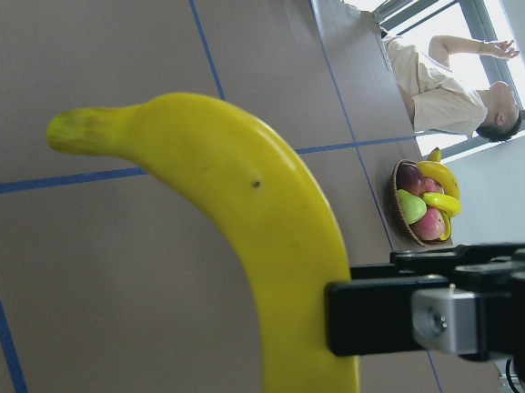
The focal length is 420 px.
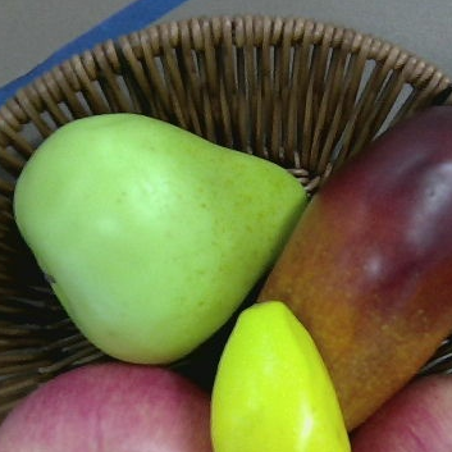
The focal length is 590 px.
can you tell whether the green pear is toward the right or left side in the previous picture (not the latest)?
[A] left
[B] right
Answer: B
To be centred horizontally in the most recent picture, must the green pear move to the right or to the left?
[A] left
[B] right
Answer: B
